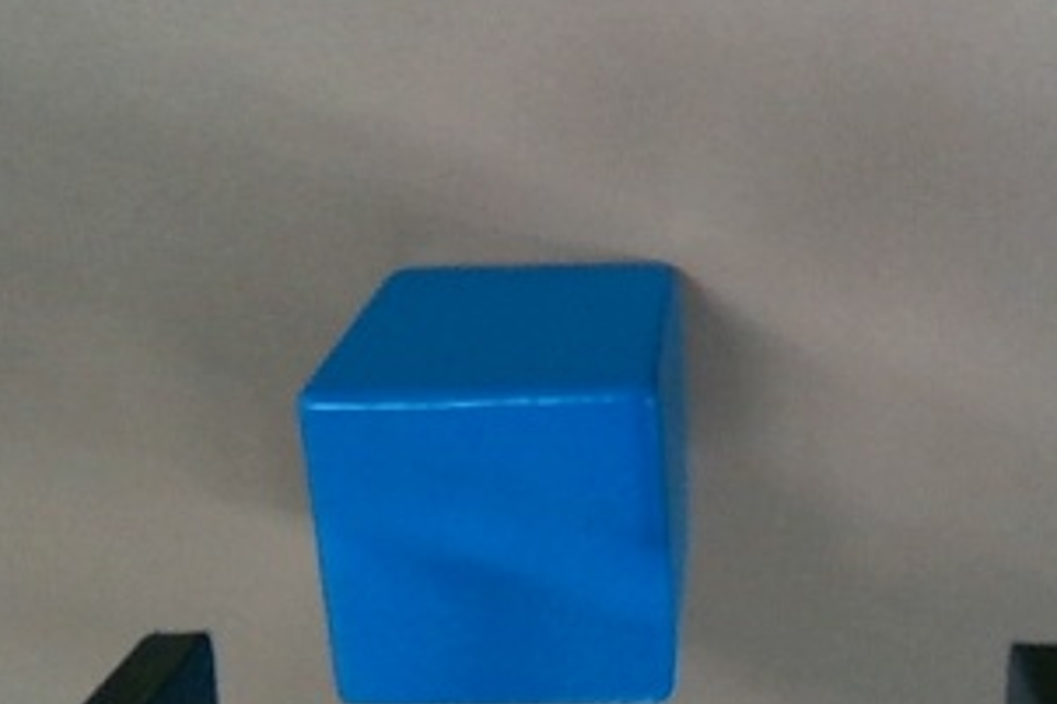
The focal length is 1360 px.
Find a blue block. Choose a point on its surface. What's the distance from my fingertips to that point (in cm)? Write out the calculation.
Where the fingertips would meet: pixel (626, 677), depth ≈ 16.4 cm
Blue block: pixel (491, 422), depth ≈ 18.1 cm
Forward = object depth - fingertip depth = 18.1 - 16.4 = 1.7 cm
Right of the fingertips ≈ -1.9 cm
Down from the fingertips ≈ -2.8 cm
Total distance = √(forward² + right² + down²) = √(1.7² + (-1.9)² + (-2.8)²) = 3.8 cm
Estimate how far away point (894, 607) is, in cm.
24.1
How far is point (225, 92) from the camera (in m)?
0.217
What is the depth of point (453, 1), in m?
0.212
